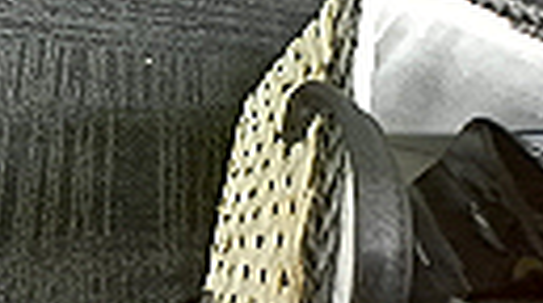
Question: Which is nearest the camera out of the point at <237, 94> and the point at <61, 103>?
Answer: the point at <61, 103>

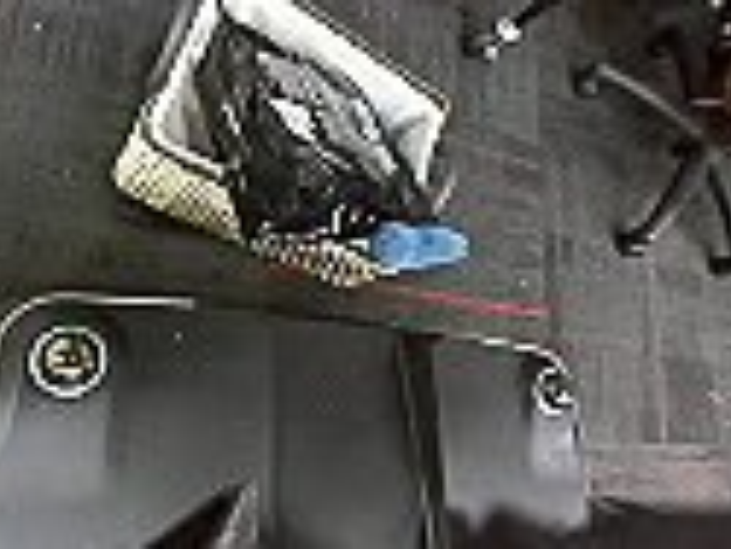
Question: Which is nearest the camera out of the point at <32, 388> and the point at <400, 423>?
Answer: the point at <32, 388>

